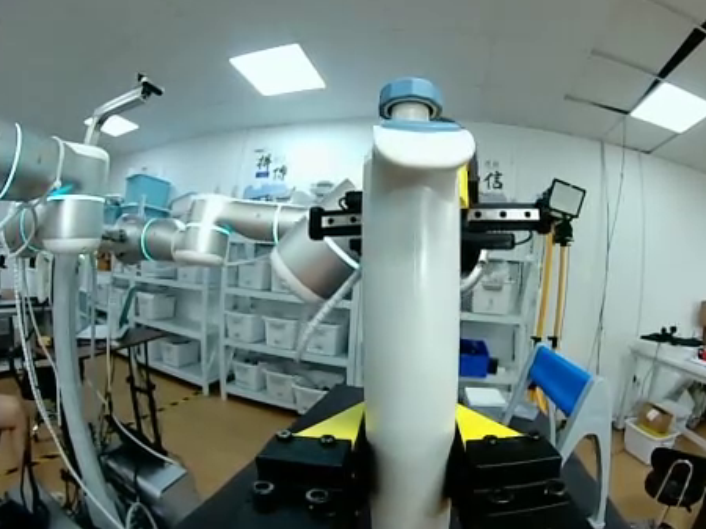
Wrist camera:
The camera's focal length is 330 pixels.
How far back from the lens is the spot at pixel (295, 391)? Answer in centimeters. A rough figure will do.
223 cm

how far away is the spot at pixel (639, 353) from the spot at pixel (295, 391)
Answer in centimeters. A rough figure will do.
265 cm

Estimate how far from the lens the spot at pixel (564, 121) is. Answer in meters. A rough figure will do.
2.23 m

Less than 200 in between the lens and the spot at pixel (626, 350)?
yes

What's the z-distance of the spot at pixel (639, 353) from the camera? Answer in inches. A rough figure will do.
69 in

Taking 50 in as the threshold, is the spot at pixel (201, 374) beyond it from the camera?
yes

